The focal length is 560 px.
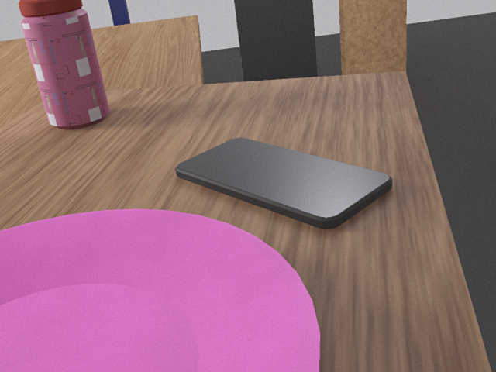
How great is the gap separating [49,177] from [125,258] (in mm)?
184

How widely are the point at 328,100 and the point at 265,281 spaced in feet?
1.107

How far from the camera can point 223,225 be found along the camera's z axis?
321 millimetres

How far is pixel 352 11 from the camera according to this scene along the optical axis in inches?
119.17

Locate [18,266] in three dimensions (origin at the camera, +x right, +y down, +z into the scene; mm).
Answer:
(-134, 47, 327)

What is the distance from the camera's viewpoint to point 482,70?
11.172 ft

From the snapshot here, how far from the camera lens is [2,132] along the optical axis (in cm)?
60.3

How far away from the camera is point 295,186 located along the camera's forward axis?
15.23 inches

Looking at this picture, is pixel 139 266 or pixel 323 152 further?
pixel 323 152

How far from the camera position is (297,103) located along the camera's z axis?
1.896ft

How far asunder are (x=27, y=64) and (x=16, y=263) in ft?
2.271

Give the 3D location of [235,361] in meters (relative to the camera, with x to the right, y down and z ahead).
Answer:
(-0.005, 0.075, 0.239)

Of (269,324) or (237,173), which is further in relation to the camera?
(237,173)

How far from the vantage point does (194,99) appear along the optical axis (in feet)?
2.076

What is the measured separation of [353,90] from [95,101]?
27.0cm

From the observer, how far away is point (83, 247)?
33.6 centimetres

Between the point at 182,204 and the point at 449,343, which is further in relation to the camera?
the point at 182,204
